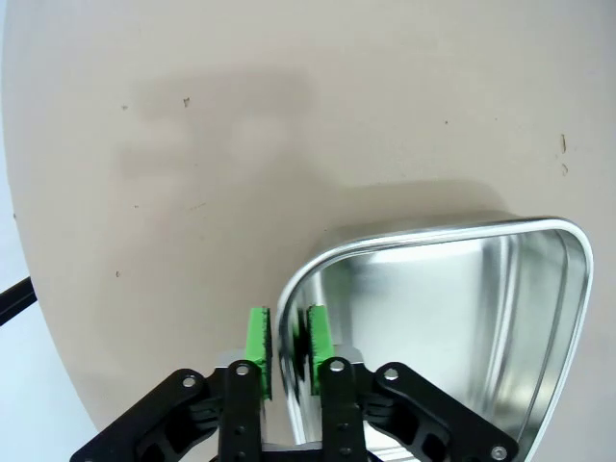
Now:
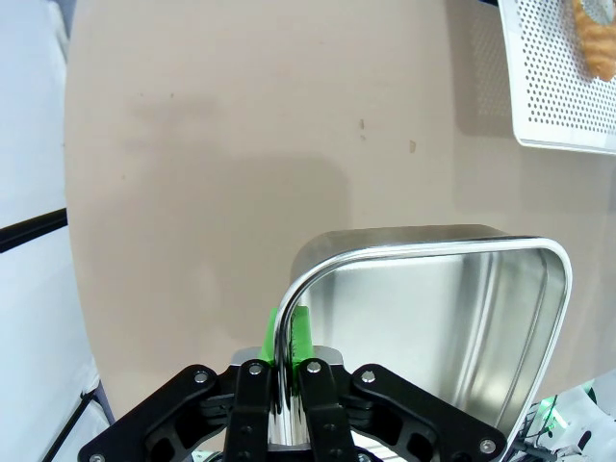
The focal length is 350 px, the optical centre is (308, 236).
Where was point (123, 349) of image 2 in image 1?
out of view
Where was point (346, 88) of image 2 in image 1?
[537, 73]
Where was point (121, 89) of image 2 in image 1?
[86, 102]
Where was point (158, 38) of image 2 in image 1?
out of view
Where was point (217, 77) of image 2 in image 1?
[281, 52]
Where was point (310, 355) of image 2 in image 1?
on the gripper
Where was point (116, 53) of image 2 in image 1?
[72, 34]
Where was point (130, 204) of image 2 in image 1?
[140, 318]
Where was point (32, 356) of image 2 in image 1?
[71, 411]
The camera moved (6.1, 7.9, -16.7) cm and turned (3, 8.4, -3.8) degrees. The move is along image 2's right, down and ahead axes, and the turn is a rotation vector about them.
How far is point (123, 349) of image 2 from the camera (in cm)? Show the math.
Match in image 1: out of view, so can't triangulate
Depth ~ 36.1 cm
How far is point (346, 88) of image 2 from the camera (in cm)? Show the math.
Match in image 1: (537, 73)
Lens distortion: too large to triangulate
Depth ~ 32.3 cm
